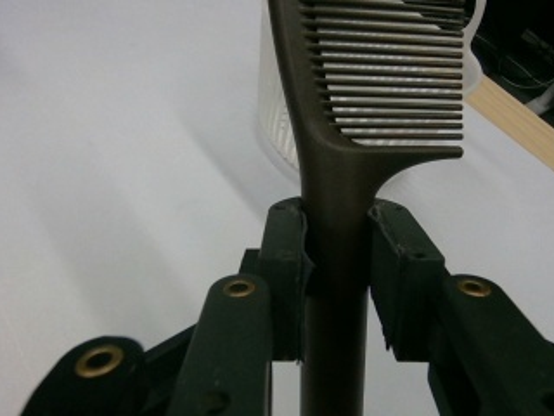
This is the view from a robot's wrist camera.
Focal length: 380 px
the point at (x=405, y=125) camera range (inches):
4
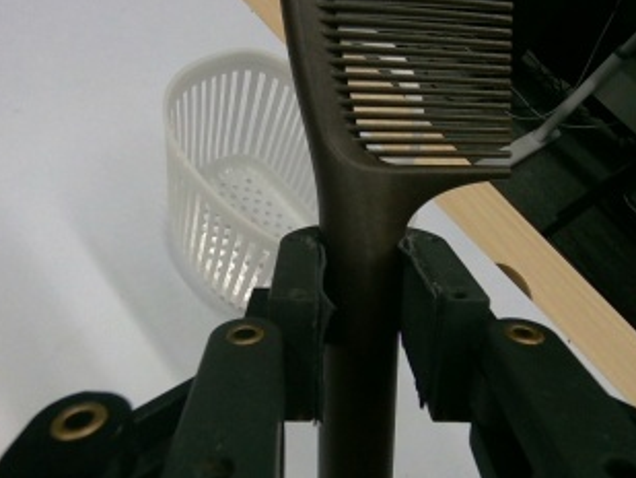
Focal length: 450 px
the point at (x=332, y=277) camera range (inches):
4
